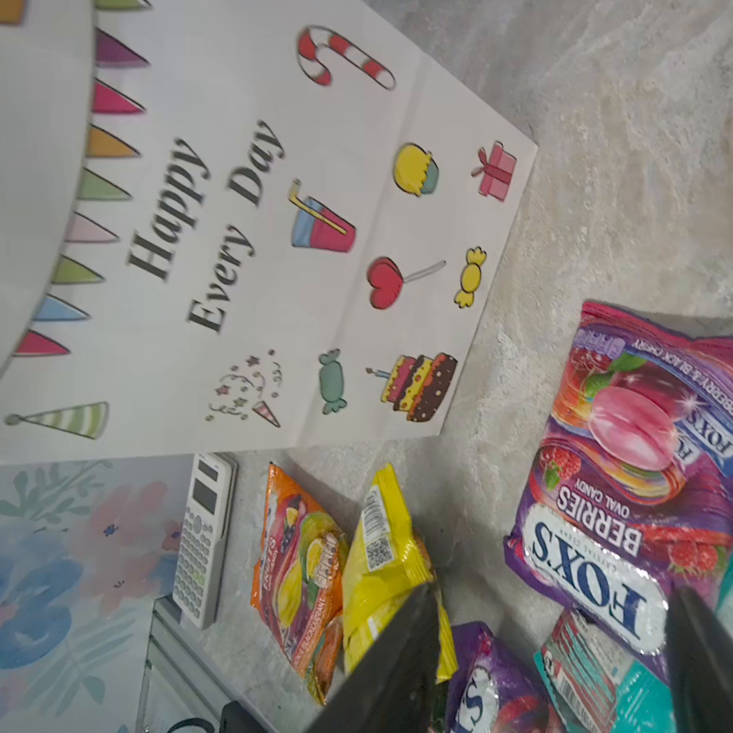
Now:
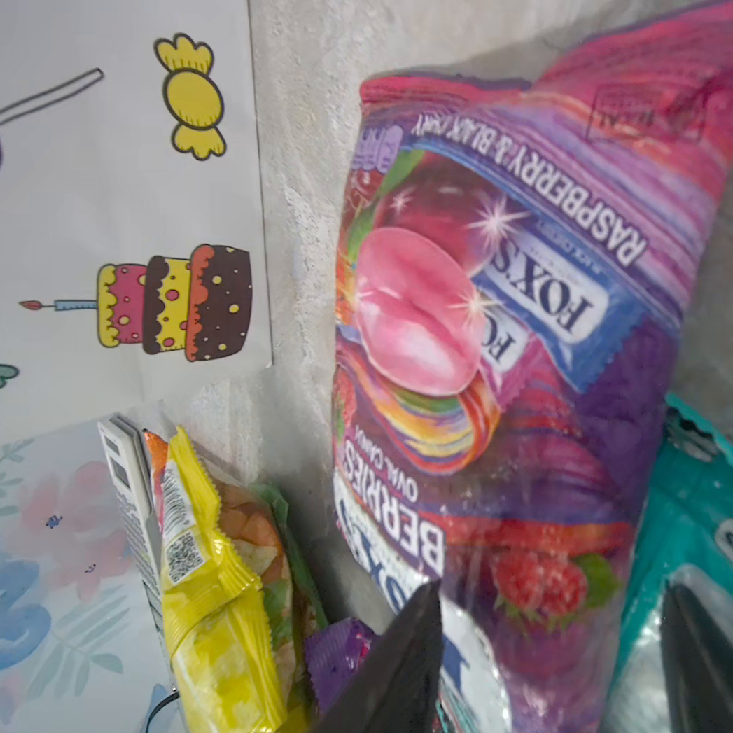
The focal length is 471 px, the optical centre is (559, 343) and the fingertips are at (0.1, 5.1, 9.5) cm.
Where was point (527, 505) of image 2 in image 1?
[697, 522]
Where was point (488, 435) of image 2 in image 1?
[677, 490]
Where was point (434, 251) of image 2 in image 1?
[653, 406]
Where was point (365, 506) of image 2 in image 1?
[577, 522]
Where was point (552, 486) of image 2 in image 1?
[712, 514]
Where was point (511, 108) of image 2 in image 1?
[700, 359]
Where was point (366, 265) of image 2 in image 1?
[603, 402]
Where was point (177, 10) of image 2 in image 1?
[481, 234]
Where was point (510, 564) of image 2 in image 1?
[680, 548]
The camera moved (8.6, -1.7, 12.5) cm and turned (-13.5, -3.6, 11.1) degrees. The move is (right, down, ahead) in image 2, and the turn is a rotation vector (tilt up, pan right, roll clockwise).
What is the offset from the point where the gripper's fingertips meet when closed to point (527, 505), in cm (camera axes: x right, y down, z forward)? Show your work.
Same point in image 1: (697, 522)
Lens distortion: small
With the camera's turn undone = (697, 522) rotated by (13.5, 3.6, -11.1) degrees = (742, 375)
Parallax in x = 742 − 527 = 215 px
Pixels from centre = 742 − 559 = 183 px
Depth = (focal length × move right − pixels from centre × move ahead) ÷ parallax = (471 × 8.6 − 183 × 12.5) ÷ 215 = (4050.6 − 2287.5) ÷ 215 = 1763.1 ÷ 215 = 8.2 cm
Right of the camera ≈ -0.6 cm
Down from the camera ≈ 2.6 cm
From the fingertips = (right, down, depth) − fingertips = (-0.6, 2.6, 8.2) − (0.1, 5.1, 9.5) = (-0.7, -2.5, -1.3) cm
If I closed now, would that point be between the fingertips? no
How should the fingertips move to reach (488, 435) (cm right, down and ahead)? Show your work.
Same point in image 1: (677, 490)
Lens distortion: small
With the camera's turn undone = (677, 490) rotated by (13.5, 3.6, -11.1) degrees = (719, 349)
Parallax in x = 719 − 488 = 231 px
Pixels from centre = 719 − 559 = 160 px
Depth = (focal length × move right − pixels from centre × move ahead) ÷ parallax = (471 × 8.6 − 160 × 12.5) ÷ 231 = (4050.6 − 2000) ÷ 231 = 2050.6 ÷ 231 = 8.9 cm
Right of the camera = (x − centre x) × depth ÷ focal length = (488 − 559) × 8.9 ÷ 471 = -1.3 cm
Down from the camera = (y − centre y) × depth ÷ focal length = (435 − 343) × 8.9 ÷ 471 = 1.7 cm
From the fingertips = (right, down, depth) − fingertips = (-1.3, 1.7, 8.9) − (0.1, 5.1, 9.5) = (-1.4, -3.4, -0.6) cm
If I closed now, would that point be between the fingertips? no
